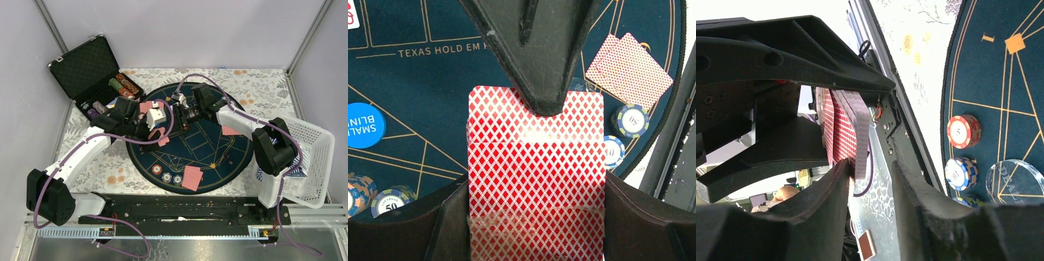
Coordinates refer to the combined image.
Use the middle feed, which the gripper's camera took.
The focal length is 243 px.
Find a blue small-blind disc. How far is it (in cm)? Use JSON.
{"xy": [359, 124], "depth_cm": 26.1}
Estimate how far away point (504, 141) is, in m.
0.108
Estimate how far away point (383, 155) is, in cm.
27.0
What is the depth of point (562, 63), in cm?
10.0
